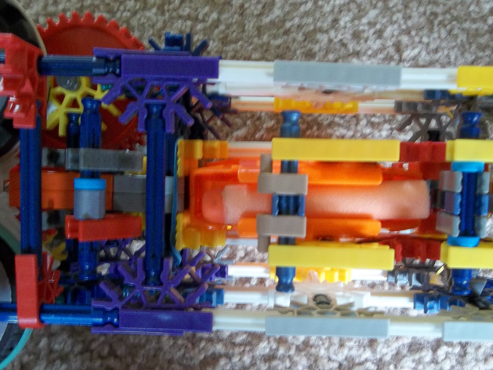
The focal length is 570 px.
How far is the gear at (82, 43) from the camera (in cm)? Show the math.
Endpoints: (102, 14), (102, 147)
True size: about 4.7 cm
Apparent size = 147 - 14 = 133 px
Depth = focal length * true size / apparent size = 570 * 4.7 / 133 = 20.1 cm
